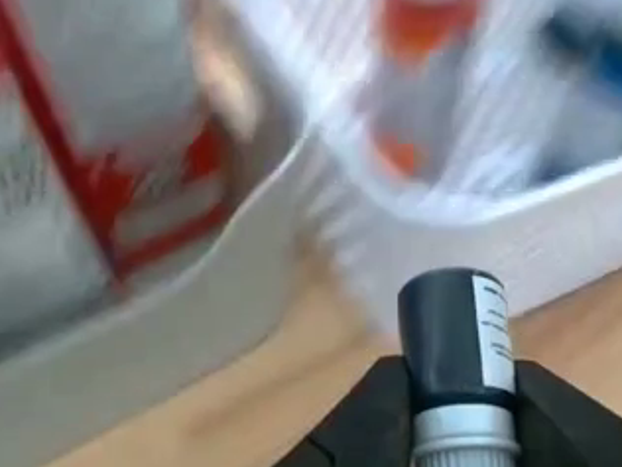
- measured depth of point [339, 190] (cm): 15.7
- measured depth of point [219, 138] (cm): 19.1
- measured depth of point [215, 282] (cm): 16.7
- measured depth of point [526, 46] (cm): 30.1
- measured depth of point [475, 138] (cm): 26.4
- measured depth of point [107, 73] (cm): 15.8
